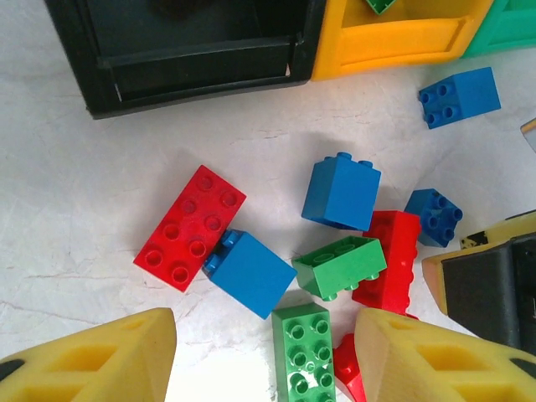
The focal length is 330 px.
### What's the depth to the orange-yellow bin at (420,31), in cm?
20.1 centimeters

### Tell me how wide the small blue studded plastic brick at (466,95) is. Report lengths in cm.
3.1 centimeters

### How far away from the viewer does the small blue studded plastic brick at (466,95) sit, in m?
0.227 meters

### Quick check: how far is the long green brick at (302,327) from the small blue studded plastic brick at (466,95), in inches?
7.6 inches

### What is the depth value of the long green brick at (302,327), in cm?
19.2 centimeters

